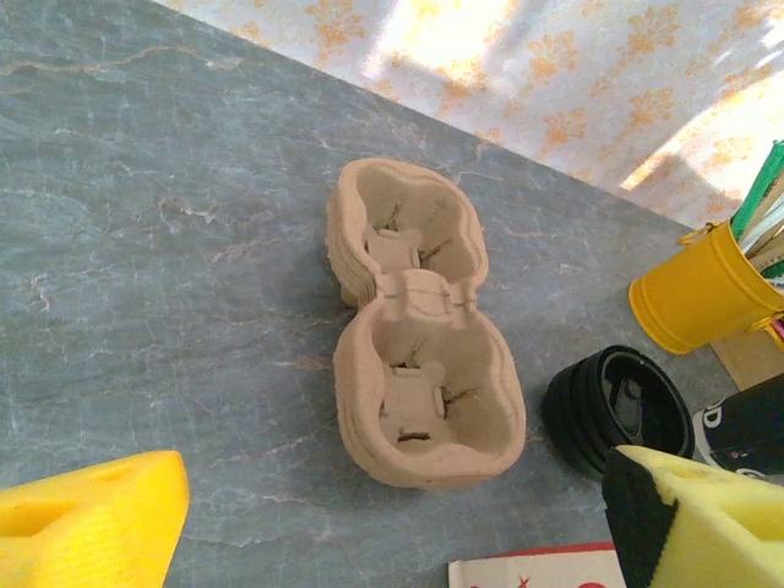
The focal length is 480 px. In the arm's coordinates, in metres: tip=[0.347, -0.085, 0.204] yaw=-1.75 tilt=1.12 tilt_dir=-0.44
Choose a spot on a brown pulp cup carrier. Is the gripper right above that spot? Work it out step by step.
Brown pulp cup carrier: pixel (431, 410)
Going straight down, the gripper lands at: (215, 562)
Gap right in the picture ≈ 0.110 m
Gap up in the picture ≈ 0.085 m
Picture right, in the arm's axes = (cos(yaw), sin(yaw)) = (cos(-1.75), sin(-1.75)) = (-0.178, -0.984)
Picture up, in the arm's axes = (-sin(yaw), cos(yaw)) = (0.984, -0.178)
Move = gap right × picture right + gap up × picture up = 0.110 × (-0.178, -0.984) + 0.085 × (0.984, -0.178) = (0.064, -0.123) m
Goal = tip + move = (0.347, -0.085) + (0.064, -0.123) = (0.411, -0.208) m
Distance to move = √(0.064² + (-0.123)²) = 0.139 m
Lined up (within 0.02 m)? 0.139 ≥ 0.02, so no
